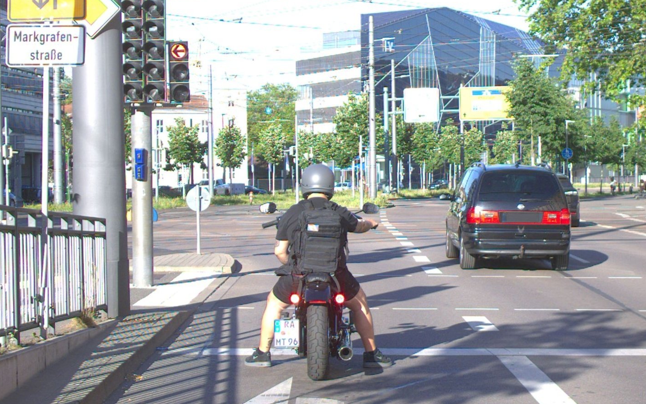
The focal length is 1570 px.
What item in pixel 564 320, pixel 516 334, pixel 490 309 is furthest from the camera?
pixel 490 309

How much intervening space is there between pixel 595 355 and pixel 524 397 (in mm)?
2753

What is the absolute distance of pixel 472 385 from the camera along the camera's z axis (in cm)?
1139

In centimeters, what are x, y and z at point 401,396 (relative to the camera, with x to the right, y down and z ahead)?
(54, 133, 1078)

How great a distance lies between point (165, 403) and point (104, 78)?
2817 millimetres

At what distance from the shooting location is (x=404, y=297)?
1905 centimetres

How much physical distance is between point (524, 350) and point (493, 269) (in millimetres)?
11097

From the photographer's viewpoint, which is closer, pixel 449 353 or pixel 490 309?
pixel 449 353

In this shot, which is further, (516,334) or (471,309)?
(471,309)

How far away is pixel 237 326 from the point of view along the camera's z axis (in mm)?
15561

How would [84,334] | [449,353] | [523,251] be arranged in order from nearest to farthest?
[84,334], [449,353], [523,251]

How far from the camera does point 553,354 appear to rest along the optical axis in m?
13.2

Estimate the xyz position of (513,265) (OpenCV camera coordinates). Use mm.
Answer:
(3155, 1046, 25821)

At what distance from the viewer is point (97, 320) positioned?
13.6 m

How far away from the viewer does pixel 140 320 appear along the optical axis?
15004 mm

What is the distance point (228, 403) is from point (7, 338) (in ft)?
4.95

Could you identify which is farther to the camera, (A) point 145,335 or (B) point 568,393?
(A) point 145,335

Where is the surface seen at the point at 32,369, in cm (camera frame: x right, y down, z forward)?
(-189, 108, 1022)

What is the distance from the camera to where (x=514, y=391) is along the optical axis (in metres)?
11.0

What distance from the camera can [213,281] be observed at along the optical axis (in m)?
21.5

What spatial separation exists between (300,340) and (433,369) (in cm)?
138

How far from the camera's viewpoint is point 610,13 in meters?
71.4

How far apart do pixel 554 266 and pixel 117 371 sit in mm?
15496
